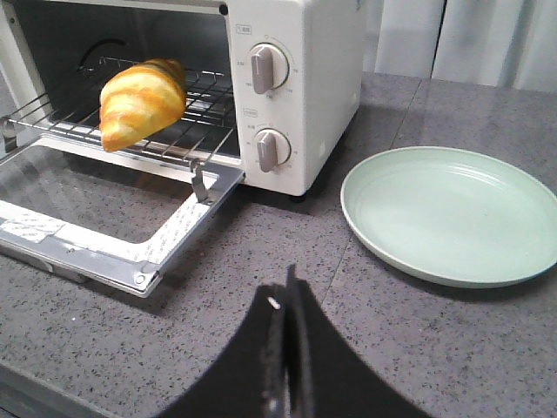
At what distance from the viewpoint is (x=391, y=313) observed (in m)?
0.333

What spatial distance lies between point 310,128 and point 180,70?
17.9 cm

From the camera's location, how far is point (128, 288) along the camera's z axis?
319mm

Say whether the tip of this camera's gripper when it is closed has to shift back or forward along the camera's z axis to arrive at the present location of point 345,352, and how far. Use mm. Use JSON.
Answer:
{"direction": "back", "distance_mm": 38}

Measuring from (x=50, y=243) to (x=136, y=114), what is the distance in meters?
0.132

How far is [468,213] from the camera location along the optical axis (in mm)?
417

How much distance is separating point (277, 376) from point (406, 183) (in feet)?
1.335

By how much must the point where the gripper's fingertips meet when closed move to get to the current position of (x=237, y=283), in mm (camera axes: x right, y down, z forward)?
(-36, 39, 246)

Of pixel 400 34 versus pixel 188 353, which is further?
pixel 400 34

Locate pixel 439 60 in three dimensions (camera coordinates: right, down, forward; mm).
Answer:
(254, -216, 673)

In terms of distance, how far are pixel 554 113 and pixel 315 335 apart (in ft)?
2.095

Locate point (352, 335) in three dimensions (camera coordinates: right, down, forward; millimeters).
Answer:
(57, 101, 319)

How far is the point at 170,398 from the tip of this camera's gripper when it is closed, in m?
0.209

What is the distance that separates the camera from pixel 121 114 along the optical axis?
386 millimetres

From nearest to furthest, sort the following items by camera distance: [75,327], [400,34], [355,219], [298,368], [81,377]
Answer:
1. [298,368]
2. [81,377]
3. [75,327]
4. [355,219]
5. [400,34]

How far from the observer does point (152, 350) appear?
31.4 cm

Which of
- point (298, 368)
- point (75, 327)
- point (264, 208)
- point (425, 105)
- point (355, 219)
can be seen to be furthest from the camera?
point (425, 105)

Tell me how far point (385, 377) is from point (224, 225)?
20.2 cm

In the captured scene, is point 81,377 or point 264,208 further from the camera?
point 264,208

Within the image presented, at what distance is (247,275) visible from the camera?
0.369 m

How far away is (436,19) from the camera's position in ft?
2.104

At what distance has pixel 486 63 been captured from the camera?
650 millimetres

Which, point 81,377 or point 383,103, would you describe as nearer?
point 81,377

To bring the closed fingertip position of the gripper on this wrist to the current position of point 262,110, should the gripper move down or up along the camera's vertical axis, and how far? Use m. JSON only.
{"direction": "up", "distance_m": 0.108}

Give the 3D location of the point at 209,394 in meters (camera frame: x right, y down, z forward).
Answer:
(-0.010, 0.030, 0.067)

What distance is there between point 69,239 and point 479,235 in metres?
0.360

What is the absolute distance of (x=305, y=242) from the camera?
1.310ft
